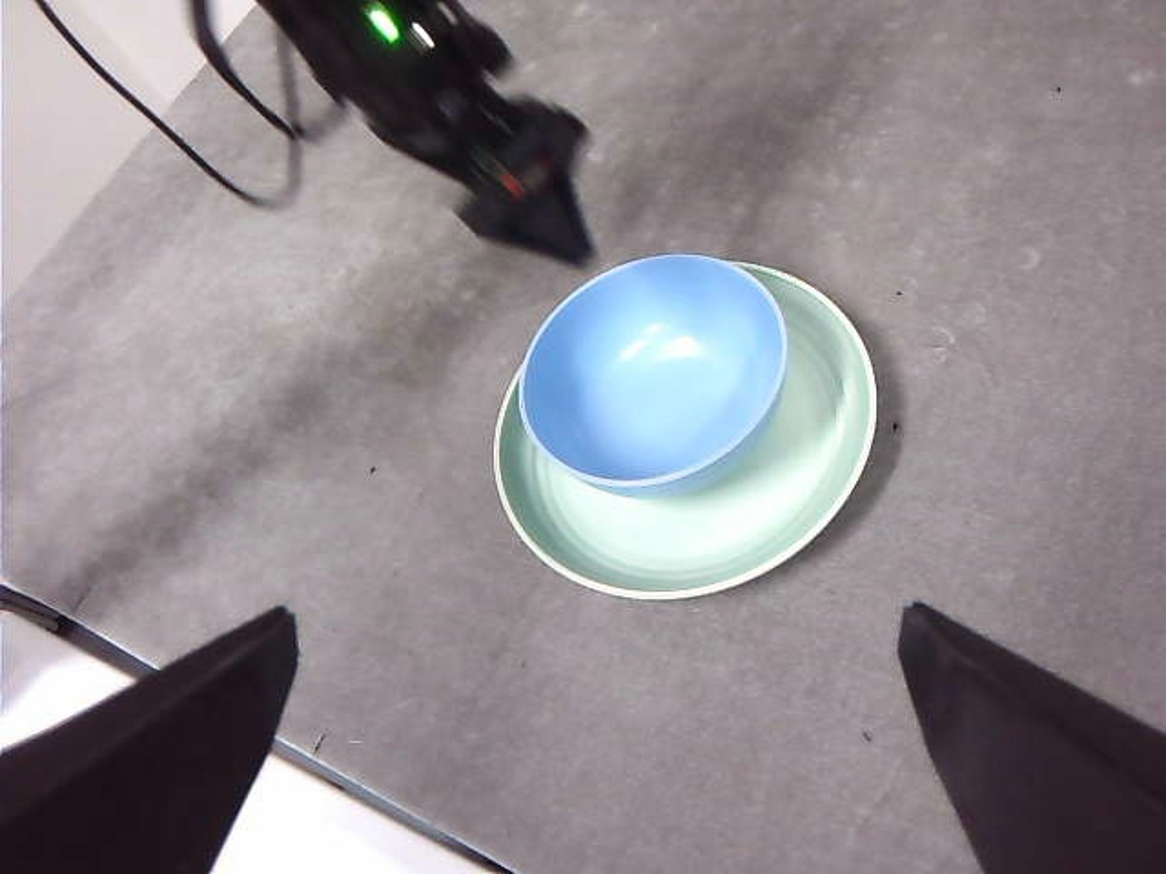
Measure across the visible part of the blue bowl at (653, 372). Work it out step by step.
Physical size ~ 13.1 cm
Edges: (583, 478), (727, 263)
Size in pixels = sqrt((727 - 583)**2 + (478 - 263)**2) = 259 px
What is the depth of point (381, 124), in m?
0.360
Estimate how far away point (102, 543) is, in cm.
54.3
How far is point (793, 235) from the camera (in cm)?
48.8
